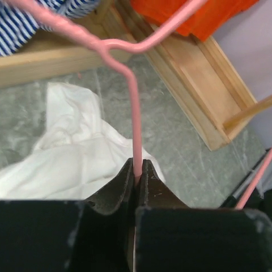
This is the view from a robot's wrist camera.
(1) i need the depth for the surface at (241, 53)
Options: 156 mm | 312 mm | 78 mm | 624 mm
Solution: 624 mm
(2) The surface at (218, 42) is how far from the surface at (34, 123)?
Options: 1156 mm | 578 mm | 289 mm
Solution: 578 mm
(3) As seen in the photo, which lies farther from the camera: the surface at (218, 42) or the surface at (215, 8)?
Options: the surface at (218, 42) | the surface at (215, 8)
Solution: the surface at (218, 42)
(4) what depth is the surface at (269, 208) at
Options: 385 mm | 178 mm
Solution: 385 mm
(5) Is the surface at (206, 111) nearer than 300 mm to the camera or not?
Options: Yes | No
Solution: No
